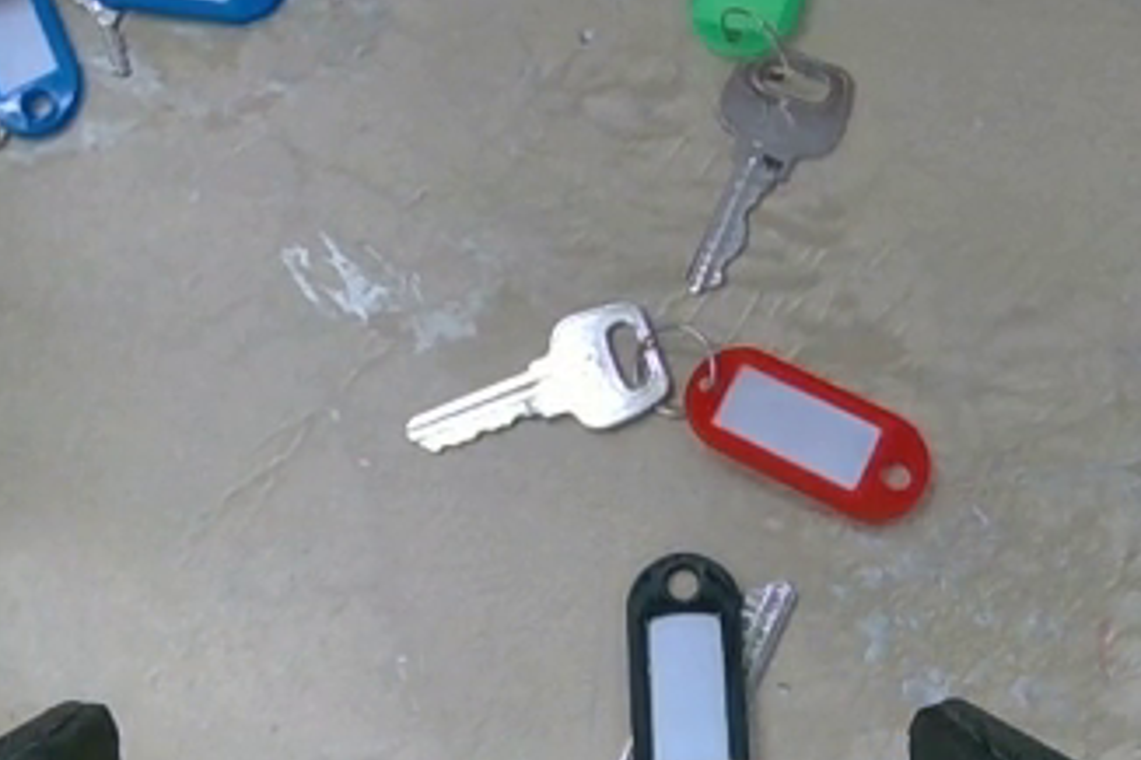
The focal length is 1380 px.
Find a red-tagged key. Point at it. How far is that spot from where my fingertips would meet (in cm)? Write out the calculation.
Where the fingertips would meet: pixel (509, 732), depth ≈ 15.0 cm
Red-tagged key: pixel (764, 411), depth ≈ 26.3 cm
Ahead = object depth − fingertip depth = 26.3 − 15.0 = 11.3 cm
Right of the fingertips ≈ 4.8 cm
Down from the fingertips ≈ -4.9 cm
Straight-line distance = √(ahead² + right² + down²) = √(11.3² + 4.8² + (-4.9)²) = 13.2 cm
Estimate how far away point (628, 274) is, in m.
0.277
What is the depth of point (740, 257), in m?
0.273
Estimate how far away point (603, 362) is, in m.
0.273
